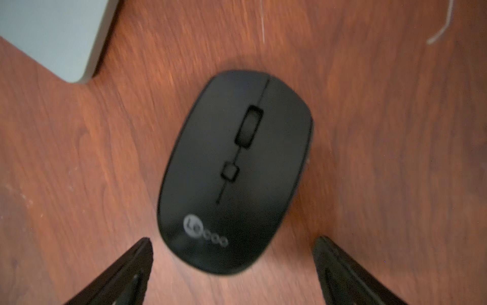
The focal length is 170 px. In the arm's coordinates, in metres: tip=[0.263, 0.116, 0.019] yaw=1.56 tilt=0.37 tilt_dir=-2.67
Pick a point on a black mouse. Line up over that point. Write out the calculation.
Black mouse: at (237, 159)
Going straight down, the gripper lands at: (238, 248)
Error right in the image ≈ 0.002 m
Error up in the image ≈ 0.049 m
Image right, in the arm's axes = (cos(yaw), sin(yaw)) = (cos(1.56), sin(1.56)) = (0.011, 1.000)
Image up, in the arm's axes = (-sin(yaw), cos(yaw)) = (-1.000, 0.011)
Move = error right × image right + error up × image up = 0.002 × (0.011, 1.000) + 0.049 × (-1.000, 0.011) = (-0.049, 0.003) m
Target = tip + move = (0.263, 0.116) + (-0.049, 0.003) = (0.214, 0.119) m
Distance to move = √((-0.049)² + 0.003²) = 0.049 m
Lined up before moving (within 0.02 m)? 0.049 ≥ 0.02, so no
